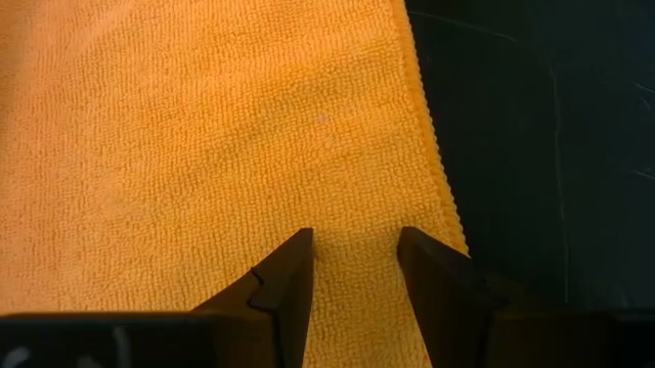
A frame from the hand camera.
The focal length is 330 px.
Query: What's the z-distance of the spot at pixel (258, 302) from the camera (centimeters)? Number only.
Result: 6.1
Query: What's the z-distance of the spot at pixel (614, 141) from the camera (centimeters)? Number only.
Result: 10.3
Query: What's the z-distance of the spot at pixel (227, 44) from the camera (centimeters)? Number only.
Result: 13.6
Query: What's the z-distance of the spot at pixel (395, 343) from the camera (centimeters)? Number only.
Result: 11.2
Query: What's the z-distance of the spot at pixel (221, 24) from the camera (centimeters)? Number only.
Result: 13.7
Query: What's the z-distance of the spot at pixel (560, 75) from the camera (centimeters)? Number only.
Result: 10.8
